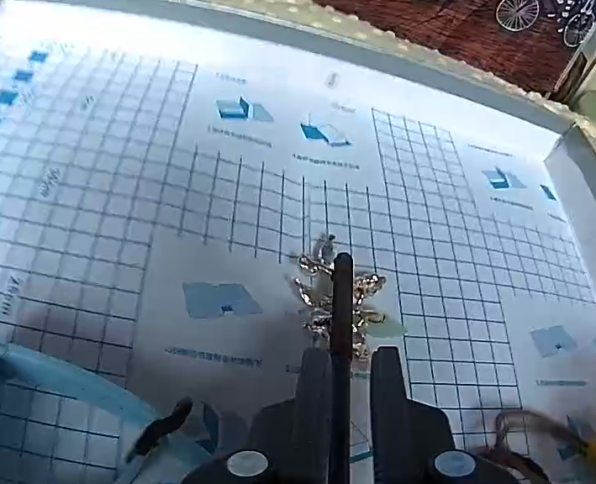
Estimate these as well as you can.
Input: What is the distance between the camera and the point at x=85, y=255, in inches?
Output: 6.6 inches, roughly.
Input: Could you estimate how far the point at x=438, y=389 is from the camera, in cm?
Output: Roughly 17.9 centimeters from the viewpoint.
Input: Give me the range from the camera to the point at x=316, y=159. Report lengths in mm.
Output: 234 millimeters or so.
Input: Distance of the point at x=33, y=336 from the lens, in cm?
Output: That's 14.7 centimeters.
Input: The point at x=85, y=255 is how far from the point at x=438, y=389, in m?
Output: Looks like 0.135 meters.
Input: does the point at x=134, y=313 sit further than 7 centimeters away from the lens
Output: yes
